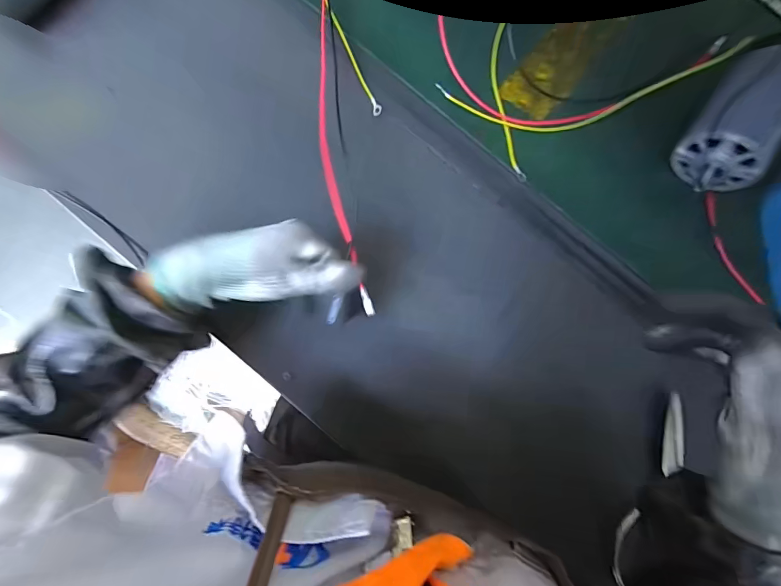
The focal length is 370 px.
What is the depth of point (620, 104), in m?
0.38
